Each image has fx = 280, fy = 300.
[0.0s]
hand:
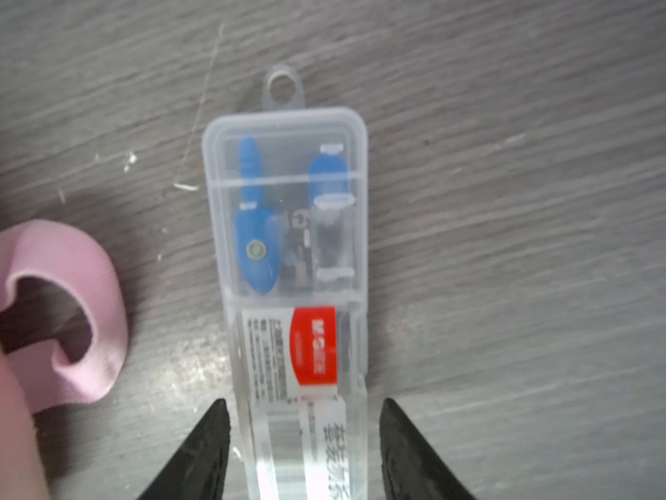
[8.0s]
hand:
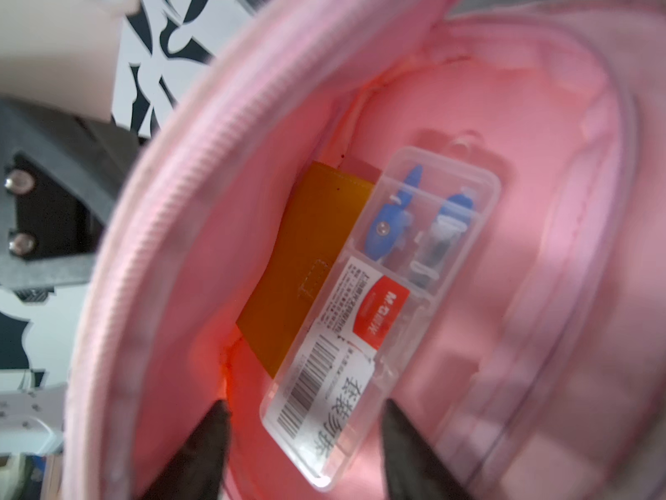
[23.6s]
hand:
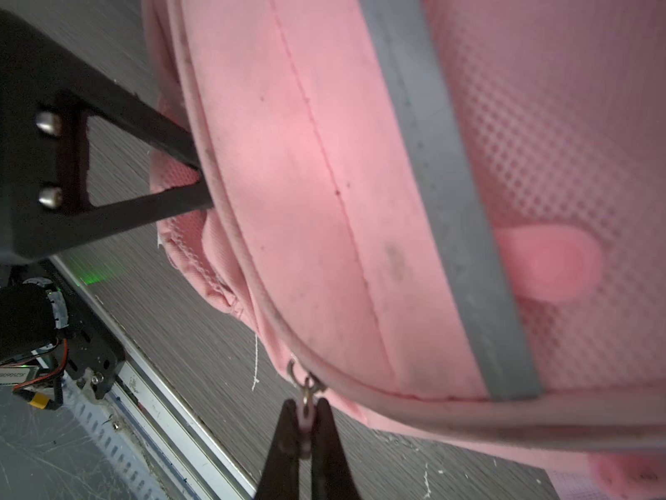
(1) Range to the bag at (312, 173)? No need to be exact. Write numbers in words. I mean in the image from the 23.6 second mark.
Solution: Seven centimetres.
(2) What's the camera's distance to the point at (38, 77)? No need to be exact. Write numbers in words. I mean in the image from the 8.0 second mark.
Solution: Ten centimetres.
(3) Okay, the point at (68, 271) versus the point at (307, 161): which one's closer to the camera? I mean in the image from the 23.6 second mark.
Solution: The point at (307, 161).
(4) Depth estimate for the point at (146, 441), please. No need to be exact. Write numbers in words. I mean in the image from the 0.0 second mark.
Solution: Ten centimetres.
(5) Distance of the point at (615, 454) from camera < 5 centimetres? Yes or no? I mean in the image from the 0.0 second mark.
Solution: No.
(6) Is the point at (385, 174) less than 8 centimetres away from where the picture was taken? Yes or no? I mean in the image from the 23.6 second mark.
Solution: Yes.
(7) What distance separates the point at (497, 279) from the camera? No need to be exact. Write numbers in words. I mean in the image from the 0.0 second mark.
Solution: Ten centimetres.
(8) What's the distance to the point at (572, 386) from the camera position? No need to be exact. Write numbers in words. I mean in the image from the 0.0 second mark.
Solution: Eleven centimetres.
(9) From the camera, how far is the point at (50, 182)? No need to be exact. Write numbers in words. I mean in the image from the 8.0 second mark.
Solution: Nine centimetres.
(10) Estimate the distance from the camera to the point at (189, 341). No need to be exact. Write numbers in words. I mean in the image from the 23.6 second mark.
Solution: Twenty-four centimetres.
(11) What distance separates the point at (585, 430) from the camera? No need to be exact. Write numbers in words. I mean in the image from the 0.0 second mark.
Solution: Eleven centimetres.
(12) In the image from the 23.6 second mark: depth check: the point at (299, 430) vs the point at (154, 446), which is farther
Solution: The point at (154, 446).
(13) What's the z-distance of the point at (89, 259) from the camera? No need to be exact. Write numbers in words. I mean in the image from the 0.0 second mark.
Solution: Eight centimetres.
